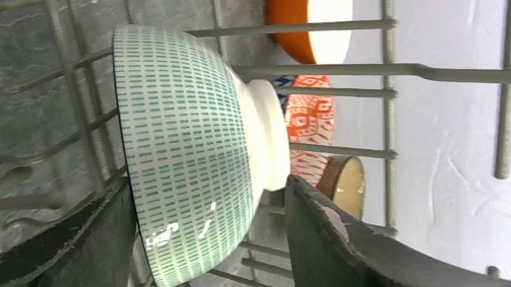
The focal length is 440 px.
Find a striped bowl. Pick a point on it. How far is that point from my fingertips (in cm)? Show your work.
Where the fingertips would meet: pixel (209, 187), depth ~ 14.9 cm
Striped bowl: pixel (189, 140), depth ~ 14.4 cm
Ahead = object depth - fingertip depth = 14.4 - 14.9 = -0.5 cm
Right of the fingertips ~ -0.6 cm
Down from the fingertips ~ -1.6 cm
Distance = sqrt(ahead**2 + right**2 + down**2) = sqrt((-0.5)**2 + (-0.6)**2 + (-1.6)**2) = 1.8 cm
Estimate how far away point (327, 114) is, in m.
0.444
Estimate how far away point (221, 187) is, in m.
0.149
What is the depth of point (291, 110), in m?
0.450
